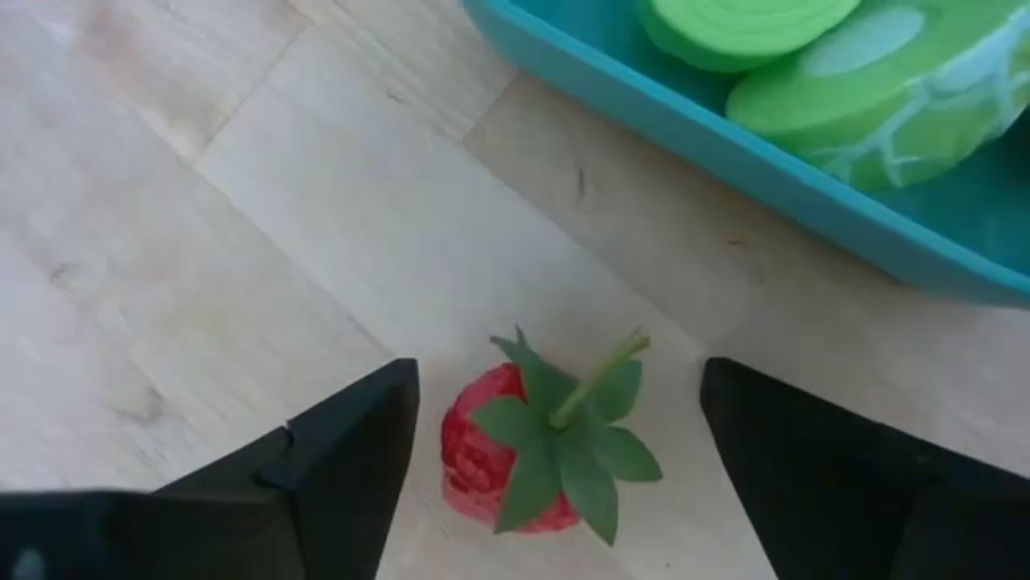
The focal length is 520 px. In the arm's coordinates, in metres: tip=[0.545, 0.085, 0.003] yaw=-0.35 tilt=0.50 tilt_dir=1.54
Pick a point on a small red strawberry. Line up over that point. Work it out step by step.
Small red strawberry: pixel (538, 456)
Spot straight below the gripper: (567, 386)
Offset right in the picture ~ -0.003 m
Offset up in the picture ~ -0.010 m
Picture right, in the arm's axes = (cos(yaw), sin(yaw)) = (cos(-0.35), sin(-0.35)) = (0.939, -0.343)
Picture up, in the arm's axes = (-sin(yaw), cos(yaw)) = (0.343, 0.939)
Move = offset right * picture right + offset up * picture up = -0.003 * (0.939, -0.343) + (-0.010) * (0.343, 0.939) = (-0.006, -0.008) m
Target = tip + move = (0.545, 0.085) + (-0.006, -0.008) = (0.539, 0.077) m
Distance to move = sqrt((-0.006)**2 + (-0.008)**2) = 0.010 m
Lined up before moving (within 0.02 m)? 0.010 < 0.02, so yes
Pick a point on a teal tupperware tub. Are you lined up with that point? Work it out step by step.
Teal tupperware tub: pixel (939, 211)
Spot straight below the gripper: (567, 386)
Offset right in the picture ~ 0.074 m
Offset up in the picture ~ 0.034 m
Picture right, in the arm's axes = (cos(yaw), sin(yaw)) = (cos(-0.35), sin(-0.35)) = (0.939, -0.343)
Picture up, in the arm's axes = (-sin(yaw), cos(yaw)) = (0.343, 0.939)
Move = offset right * picture right + offset up * picture up = 0.074 * (0.939, -0.343) + 0.034 * (0.343, 0.939) = (0.081, 0.007) m
Target = tip + move = (0.545, 0.085) + (0.081, 0.007) = (0.626, 0.092) m
Distance to move = sqrt(0.081**2 + 0.007**2) = 0.081 m
Lined up (within 0.02 m)? 0.081 >= 0.02, so no
